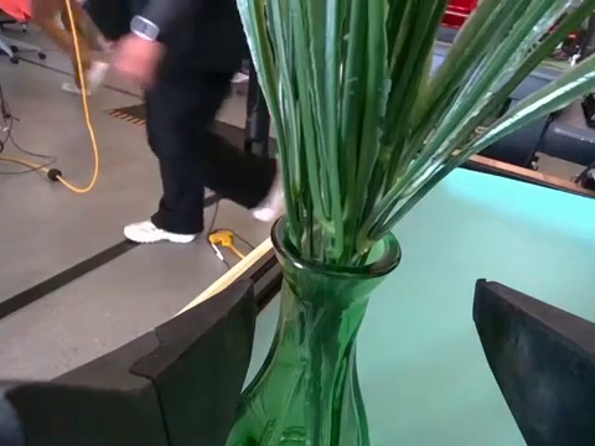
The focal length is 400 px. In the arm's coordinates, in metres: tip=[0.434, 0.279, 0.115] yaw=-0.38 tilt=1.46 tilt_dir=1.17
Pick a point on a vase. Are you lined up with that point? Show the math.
Vase: at (301, 406)
Going straight down, the gripper lands at: (369, 296)
Error right in the picture ~ -0.013 m
Error up in the picture ~ 0.000 m
Picture right, in the arm's axes = (cos(yaw), sin(yaw)) = (cos(-0.38), sin(-0.38)) = (0.929, -0.371)
Picture up, in the arm's axes = (-sin(yaw), cos(yaw)) = (0.371, 0.929)
Move = error right * picture right + error up * picture up = -0.013 * (0.929, -0.371) + 0.000 * (0.371, 0.929) = (-0.012, 0.005) m
Target = tip + move = (0.434, 0.279) + (-0.012, 0.005) = (0.422, 0.284) m
Distance to move = sqrt((-0.012)**2 + 0.005**2) = 0.013 m
Lined up (within 0.02 m)? 0.013 < 0.02, so yes
